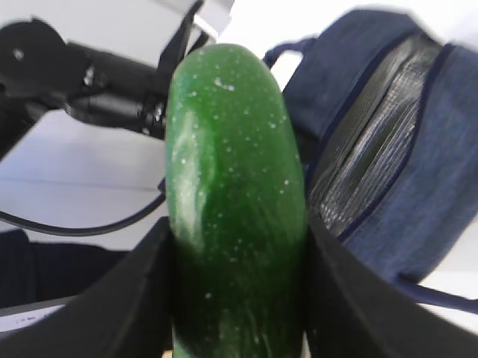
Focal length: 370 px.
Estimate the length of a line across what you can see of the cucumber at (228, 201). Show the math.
Actual size ≈ 3.8 cm
Opposite edges: (167, 201), (304, 201)
Apparent size = 304 - 167 = 137 px
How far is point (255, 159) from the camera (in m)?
0.095
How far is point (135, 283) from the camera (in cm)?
7.9
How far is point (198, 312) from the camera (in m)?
0.095
